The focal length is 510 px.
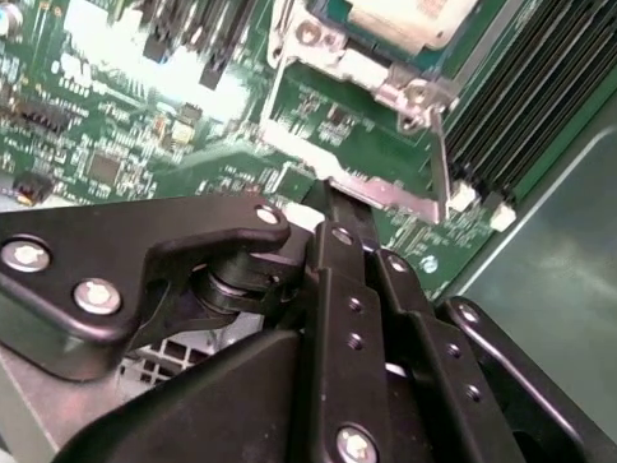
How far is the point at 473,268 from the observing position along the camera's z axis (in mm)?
232

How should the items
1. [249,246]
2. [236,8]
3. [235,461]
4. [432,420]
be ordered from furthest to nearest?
[236,8] → [249,246] → [432,420] → [235,461]

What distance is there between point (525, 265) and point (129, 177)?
0.546ft

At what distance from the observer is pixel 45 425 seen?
6.2cm

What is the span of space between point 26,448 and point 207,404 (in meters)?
0.024

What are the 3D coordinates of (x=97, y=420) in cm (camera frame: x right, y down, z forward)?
(-2.5, 2.3, 5.9)

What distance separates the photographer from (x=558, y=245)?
0.193 meters

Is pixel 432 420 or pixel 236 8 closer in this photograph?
pixel 432 420

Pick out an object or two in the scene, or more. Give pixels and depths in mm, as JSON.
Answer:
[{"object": "cpu cover", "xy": [318, 38], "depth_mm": 175}]

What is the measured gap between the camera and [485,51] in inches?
7.19

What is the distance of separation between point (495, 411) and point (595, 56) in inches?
6.17

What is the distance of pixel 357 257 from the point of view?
0.119 meters

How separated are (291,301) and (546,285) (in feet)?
0.392

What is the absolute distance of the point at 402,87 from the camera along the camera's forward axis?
0.186 m

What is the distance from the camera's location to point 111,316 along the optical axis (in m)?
0.068

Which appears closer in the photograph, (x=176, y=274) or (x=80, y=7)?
(x=176, y=274)

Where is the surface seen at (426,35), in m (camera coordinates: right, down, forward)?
(0.040, -0.067, 0.173)

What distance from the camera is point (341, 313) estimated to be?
3.49 inches
